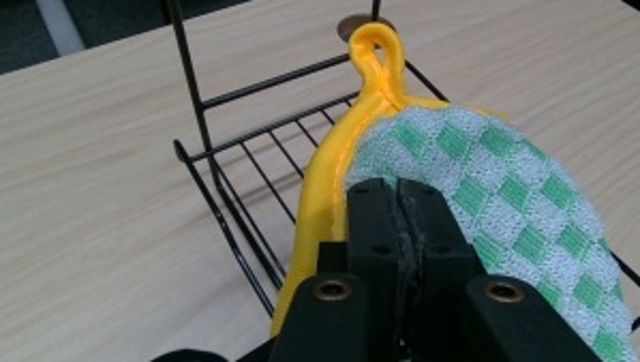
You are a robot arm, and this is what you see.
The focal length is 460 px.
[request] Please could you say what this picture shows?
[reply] The picture shows a black gripper at a checkered fabric item with a yellow border and loop, next to a black wire rack on a light wooden-looking surface.
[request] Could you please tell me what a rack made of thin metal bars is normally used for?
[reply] It is normally used to hold, hang or store items.
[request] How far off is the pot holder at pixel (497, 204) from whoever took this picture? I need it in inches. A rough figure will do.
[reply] 5
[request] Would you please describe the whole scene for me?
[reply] A black gripper is positioned over a green and pale blue checkered fabric item with yellow edging and a hanging loop. Behind it, a black wire rack stands on a light wood-grain surface. A dark floor is partly visible in the upper left corner.
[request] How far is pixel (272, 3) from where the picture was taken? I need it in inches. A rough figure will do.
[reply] 16
